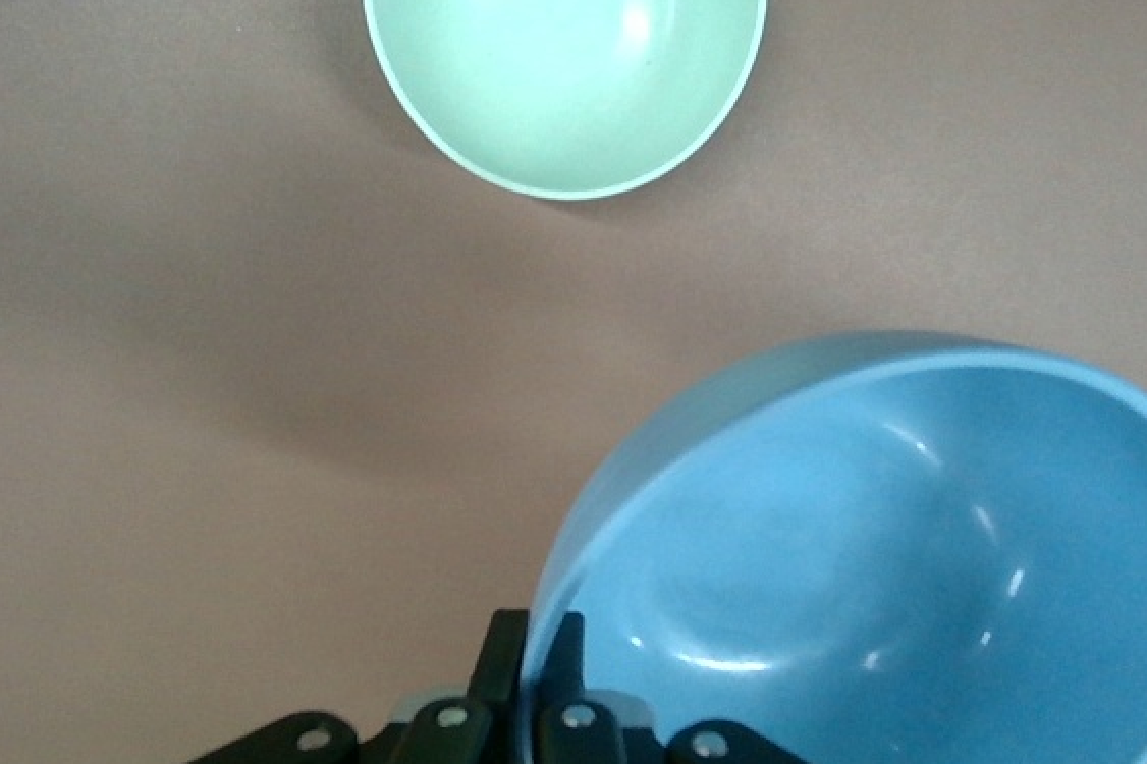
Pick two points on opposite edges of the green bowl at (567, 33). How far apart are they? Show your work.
True size: about 13.0 cm
Edges: (375, 44), (756, 44)
Size in pixels = 756 - 375 = 381 px
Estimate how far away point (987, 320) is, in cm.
38.1
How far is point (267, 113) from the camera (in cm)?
31.1
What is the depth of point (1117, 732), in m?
0.155
